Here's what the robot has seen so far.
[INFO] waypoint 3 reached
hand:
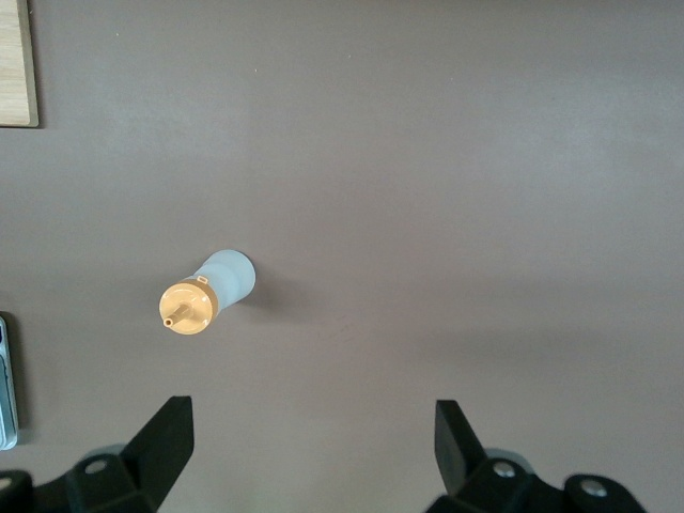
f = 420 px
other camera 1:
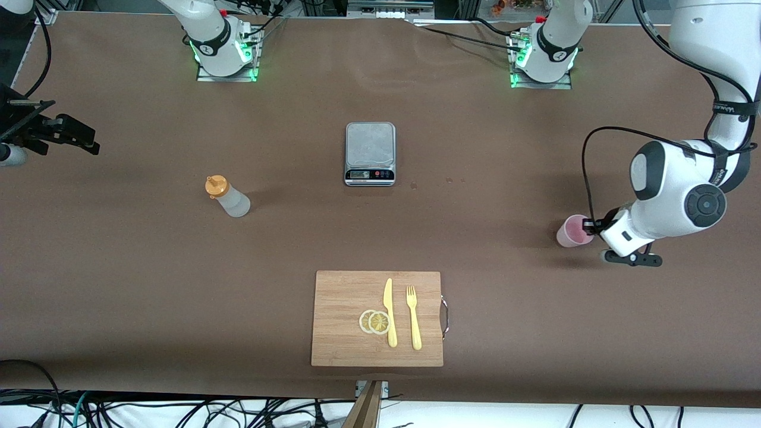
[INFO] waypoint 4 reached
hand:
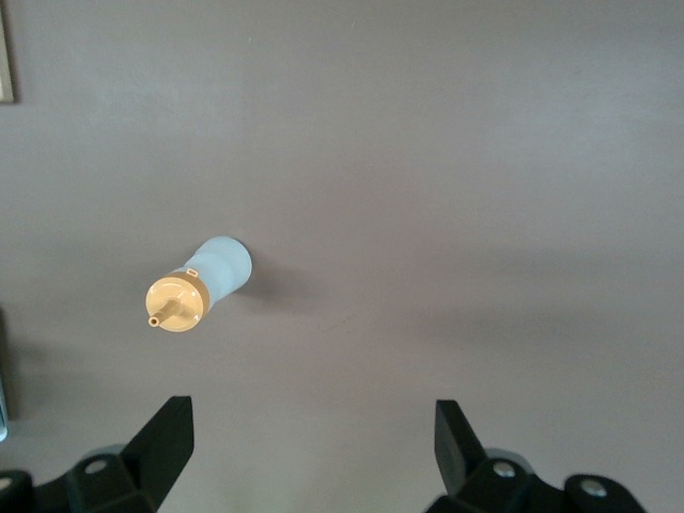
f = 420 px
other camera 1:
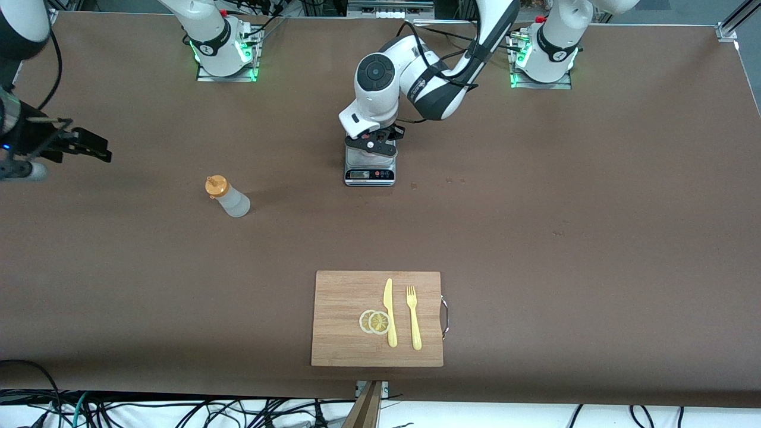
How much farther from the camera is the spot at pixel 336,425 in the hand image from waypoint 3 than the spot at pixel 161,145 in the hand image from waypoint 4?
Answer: 0.105 m.
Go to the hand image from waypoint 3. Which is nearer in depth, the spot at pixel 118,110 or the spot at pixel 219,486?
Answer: The spot at pixel 118,110.
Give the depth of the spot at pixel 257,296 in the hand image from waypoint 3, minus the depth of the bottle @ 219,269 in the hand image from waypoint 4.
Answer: 0.145 m.
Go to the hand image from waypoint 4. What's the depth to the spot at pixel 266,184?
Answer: 0.503 m.
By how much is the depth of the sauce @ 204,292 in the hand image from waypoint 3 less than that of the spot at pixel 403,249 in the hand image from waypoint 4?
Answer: 0.120 m.
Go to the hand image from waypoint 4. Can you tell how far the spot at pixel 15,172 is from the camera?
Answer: 0.504 m.
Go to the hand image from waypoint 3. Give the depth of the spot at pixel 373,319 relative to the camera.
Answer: 0.570 m.
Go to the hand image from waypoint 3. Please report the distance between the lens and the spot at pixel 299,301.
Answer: 0.567 m.
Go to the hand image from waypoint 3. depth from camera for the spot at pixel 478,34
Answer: 0.506 m.
